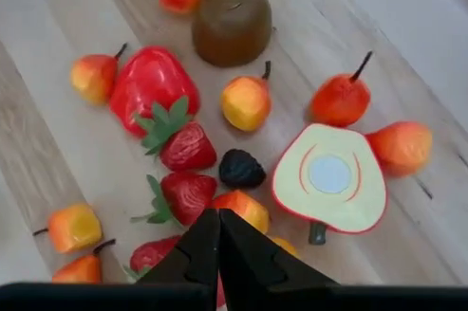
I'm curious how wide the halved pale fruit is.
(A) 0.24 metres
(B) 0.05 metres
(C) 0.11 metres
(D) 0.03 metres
(B) 0.05 metres
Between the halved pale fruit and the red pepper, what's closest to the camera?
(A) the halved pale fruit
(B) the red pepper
(A) the halved pale fruit
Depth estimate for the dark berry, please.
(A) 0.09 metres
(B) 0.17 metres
(B) 0.17 metres
